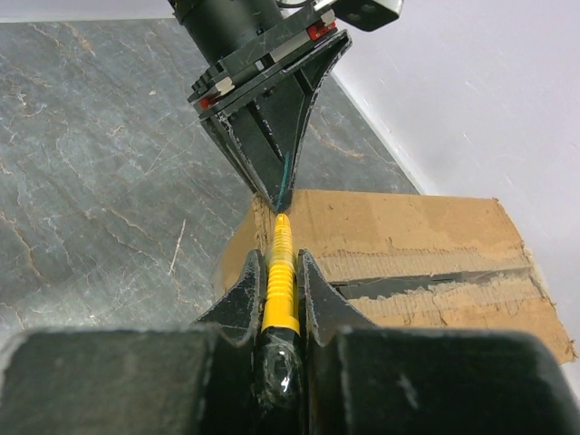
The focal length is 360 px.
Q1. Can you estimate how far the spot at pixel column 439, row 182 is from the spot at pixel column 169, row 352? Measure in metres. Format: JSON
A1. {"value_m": 0.61}

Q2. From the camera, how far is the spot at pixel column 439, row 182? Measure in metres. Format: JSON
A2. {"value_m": 0.58}

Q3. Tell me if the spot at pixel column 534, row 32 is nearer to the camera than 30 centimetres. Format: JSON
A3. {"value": false}

